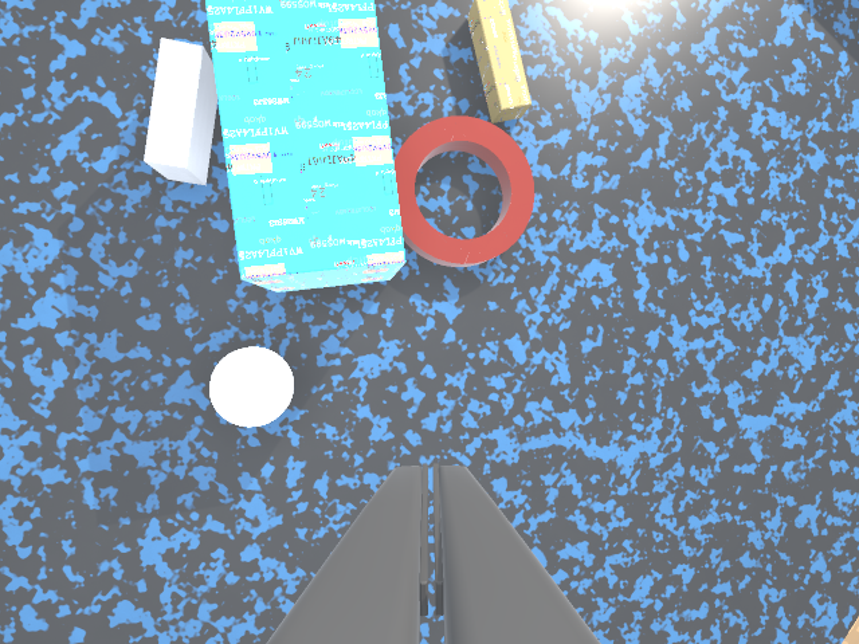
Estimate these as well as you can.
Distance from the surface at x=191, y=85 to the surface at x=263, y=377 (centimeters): 20.1 centimetres
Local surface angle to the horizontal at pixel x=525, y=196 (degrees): 0°
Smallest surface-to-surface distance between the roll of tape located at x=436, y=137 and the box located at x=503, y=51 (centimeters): 1.1 centimetres
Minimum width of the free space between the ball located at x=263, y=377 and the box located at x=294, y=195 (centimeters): 4.2 centimetres
